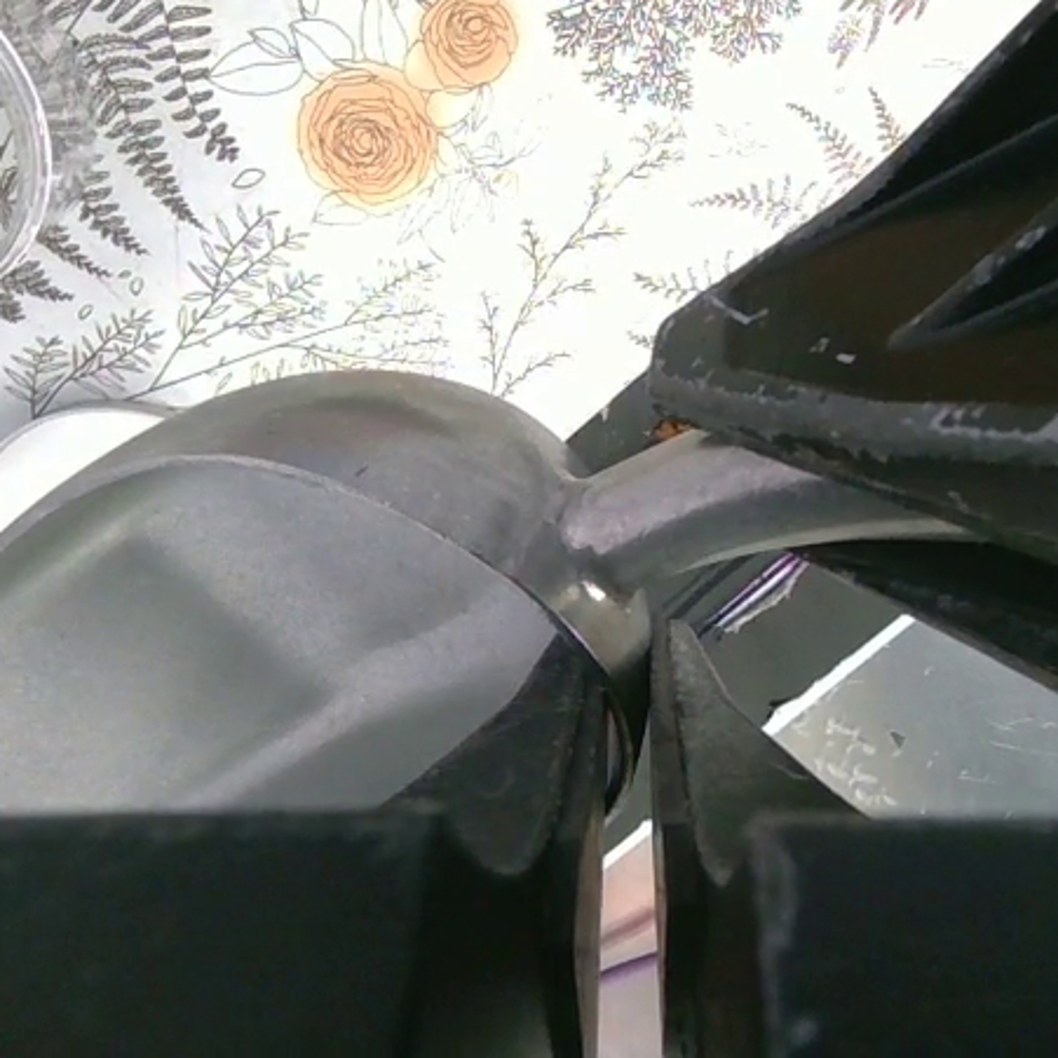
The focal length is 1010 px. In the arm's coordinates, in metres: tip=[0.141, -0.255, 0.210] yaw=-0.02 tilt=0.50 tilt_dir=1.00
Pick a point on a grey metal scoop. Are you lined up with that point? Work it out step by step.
Grey metal scoop: at (280, 599)
Spot straight below the gripper: (468, 302)
Error right in the image: about -0.048 m
Error up in the image: about 0.009 m, ignoring height (the point only appears below the landing spot because of the viewpoint)
Image right, in the arm's axes = (cos(yaw), sin(yaw)) = (cos(-0.02), sin(-0.02)) = (1.000, -0.020)
Image up, in the arm's axes = (-sin(yaw), cos(yaw)) = (0.020, 1.000)
Move = error right * image right + error up * image up = -0.048 * (1.000, -0.020) + 0.009 * (0.020, 1.000) = (-0.048, 0.010) m
Goal = tip + move = (0.141, -0.255) + (-0.048, 0.010) = (0.093, -0.245) m
Length of the move = sqrt((-0.048)^2 + 0.010^2) = 0.049 m
Lined up (within 0.02 m)? 0.049 >= 0.02, so no
